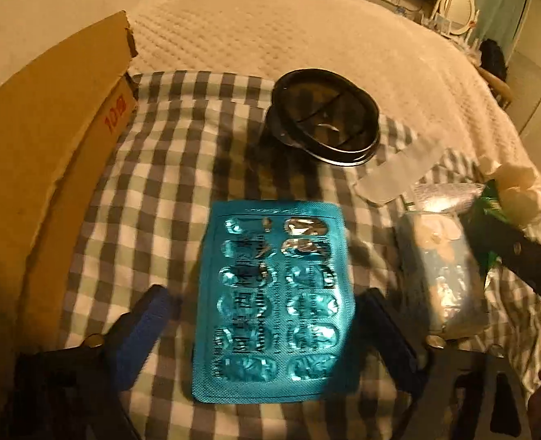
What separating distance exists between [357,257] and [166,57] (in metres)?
0.208

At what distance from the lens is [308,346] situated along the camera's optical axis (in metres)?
0.090

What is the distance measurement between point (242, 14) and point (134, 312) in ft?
0.861

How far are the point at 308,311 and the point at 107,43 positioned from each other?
0.521 ft

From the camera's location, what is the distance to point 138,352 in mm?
70

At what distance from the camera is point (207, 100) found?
15.4 centimetres

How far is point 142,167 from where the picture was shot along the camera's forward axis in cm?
12.2

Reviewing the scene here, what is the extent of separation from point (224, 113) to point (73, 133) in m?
0.098

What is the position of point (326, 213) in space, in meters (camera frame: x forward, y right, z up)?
(0.126, 0.029, 0.003)

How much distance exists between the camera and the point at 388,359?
76 millimetres

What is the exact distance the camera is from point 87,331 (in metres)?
0.075

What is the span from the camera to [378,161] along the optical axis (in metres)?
0.162

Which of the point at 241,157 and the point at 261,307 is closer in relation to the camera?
the point at 261,307

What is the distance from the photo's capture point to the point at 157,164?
12.5 centimetres

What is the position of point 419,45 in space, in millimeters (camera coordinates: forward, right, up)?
(258, 225, 258)

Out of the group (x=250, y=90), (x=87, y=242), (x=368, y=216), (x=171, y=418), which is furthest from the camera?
(x=250, y=90)

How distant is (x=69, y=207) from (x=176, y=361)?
0.259 ft

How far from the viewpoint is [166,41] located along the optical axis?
17.1 cm

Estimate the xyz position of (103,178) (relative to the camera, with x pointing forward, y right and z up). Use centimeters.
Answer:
(11.7, -9.3, 2.3)

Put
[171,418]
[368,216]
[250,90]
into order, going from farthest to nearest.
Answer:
[250,90] > [368,216] > [171,418]

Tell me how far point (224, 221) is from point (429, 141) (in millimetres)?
190

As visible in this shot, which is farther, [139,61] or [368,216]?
[139,61]
